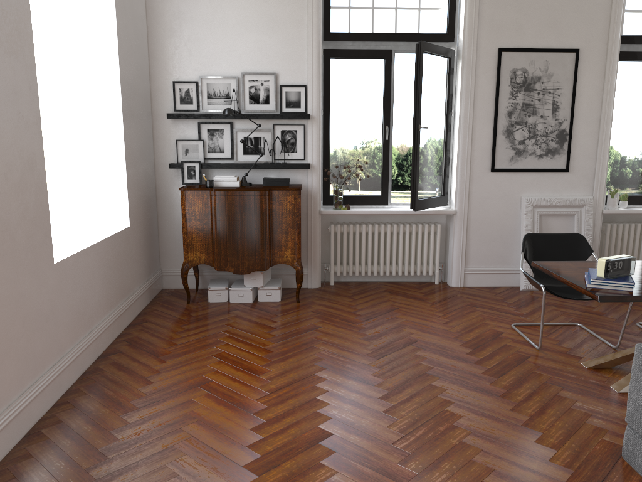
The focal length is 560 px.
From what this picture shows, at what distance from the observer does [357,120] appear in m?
6.39

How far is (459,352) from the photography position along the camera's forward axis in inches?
177

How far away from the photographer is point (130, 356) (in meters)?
4.39

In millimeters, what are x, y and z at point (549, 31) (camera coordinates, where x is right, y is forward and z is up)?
(2466, 5998, 2387)

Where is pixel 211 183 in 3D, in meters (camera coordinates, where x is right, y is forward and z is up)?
(-1.11, 5.62, 0.70)

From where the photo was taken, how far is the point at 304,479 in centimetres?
280

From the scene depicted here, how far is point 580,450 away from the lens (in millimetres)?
3064

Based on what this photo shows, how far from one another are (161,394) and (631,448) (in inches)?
111

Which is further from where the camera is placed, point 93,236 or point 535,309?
point 535,309

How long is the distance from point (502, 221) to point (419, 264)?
107 centimetres

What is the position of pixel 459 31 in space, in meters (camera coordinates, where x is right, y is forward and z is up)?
(1.54, 6.18, 2.46)

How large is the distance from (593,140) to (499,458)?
4538mm

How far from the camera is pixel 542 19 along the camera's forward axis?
5970 millimetres

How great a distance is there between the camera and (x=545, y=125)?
243 inches

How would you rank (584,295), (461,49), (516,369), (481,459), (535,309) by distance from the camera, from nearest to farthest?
(481,459) < (516,369) < (584,295) < (535,309) < (461,49)

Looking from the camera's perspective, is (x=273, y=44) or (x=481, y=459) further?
(x=273, y=44)

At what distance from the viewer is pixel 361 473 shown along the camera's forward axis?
2848mm

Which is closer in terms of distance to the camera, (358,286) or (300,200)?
(300,200)

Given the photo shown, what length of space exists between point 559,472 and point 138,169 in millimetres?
4504

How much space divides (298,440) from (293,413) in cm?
33

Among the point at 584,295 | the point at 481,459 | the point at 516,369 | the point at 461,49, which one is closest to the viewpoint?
the point at 481,459

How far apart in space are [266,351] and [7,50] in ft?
8.90

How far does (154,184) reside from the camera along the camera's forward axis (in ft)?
20.1
